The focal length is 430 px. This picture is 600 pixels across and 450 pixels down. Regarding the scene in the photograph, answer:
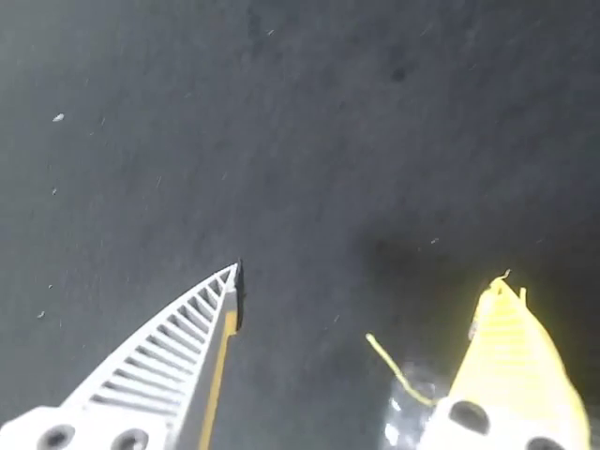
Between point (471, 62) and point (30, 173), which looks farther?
point (30, 173)

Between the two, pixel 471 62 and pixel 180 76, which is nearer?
pixel 471 62

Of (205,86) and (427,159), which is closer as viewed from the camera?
(427,159)

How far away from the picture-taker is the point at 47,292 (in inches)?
10.37

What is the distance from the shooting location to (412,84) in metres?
0.159

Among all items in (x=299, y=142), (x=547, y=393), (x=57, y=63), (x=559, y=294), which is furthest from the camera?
(x=57, y=63)

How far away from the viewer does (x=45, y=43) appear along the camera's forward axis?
0.302 meters

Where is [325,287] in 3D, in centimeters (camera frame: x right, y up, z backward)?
(1.4, -2.6, -16.6)

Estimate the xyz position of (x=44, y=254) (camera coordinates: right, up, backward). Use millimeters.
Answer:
(-155, -22, -270)

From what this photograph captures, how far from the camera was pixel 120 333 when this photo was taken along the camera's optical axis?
22.4cm

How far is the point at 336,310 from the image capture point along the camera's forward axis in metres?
0.163

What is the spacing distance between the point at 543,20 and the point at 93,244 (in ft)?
0.779

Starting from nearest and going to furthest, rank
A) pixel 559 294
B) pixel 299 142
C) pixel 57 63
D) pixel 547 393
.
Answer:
pixel 547 393 → pixel 559 294 → pixel 299 142 → pixel 57 63

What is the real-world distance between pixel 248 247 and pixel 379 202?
0.062 metres

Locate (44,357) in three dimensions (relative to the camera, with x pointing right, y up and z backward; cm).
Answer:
(-14.7, -8.3, -25.7)

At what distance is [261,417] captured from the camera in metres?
0.174

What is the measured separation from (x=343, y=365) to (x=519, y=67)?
0.394 feet

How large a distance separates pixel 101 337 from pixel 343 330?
14.2 centimetres

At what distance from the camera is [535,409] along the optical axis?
0.266 ft

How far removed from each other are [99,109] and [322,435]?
0.219 meters

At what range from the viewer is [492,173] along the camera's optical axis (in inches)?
5.56

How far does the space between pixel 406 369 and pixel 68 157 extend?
0.236m

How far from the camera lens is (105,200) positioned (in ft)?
0.806
